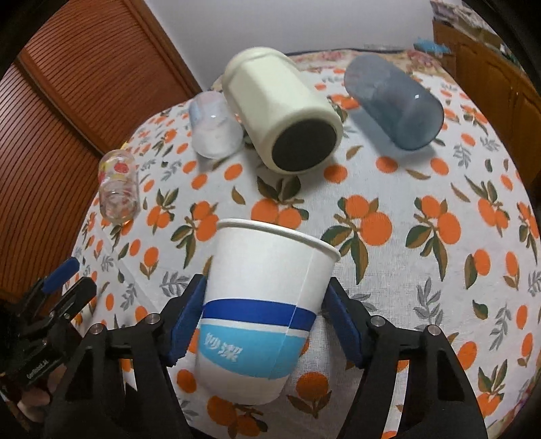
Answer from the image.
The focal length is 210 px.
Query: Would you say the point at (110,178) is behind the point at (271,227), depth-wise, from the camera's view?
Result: yes
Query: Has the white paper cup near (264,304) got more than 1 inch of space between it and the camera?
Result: yes
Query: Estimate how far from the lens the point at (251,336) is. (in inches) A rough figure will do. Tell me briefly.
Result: Looks like 3 inches.
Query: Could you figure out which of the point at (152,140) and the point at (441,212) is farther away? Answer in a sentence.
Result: The point at (152,140) is the more distant one.
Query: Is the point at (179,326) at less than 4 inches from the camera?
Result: yes
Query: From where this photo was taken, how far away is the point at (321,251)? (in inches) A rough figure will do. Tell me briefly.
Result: 4 inches or so.
